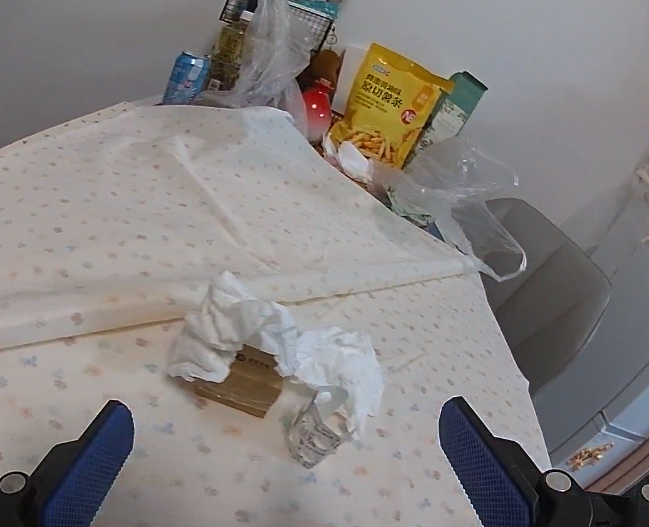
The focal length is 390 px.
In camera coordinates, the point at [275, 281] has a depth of 11.9 inches.
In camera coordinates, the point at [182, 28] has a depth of 34.9 inches.
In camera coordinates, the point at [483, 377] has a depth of 15.4 inches.
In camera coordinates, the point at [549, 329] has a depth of 28.3 inches.
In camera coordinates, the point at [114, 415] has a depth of 3.5 inches.
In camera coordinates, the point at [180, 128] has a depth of 20.0 inches.
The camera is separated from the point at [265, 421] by 8.7 inches.
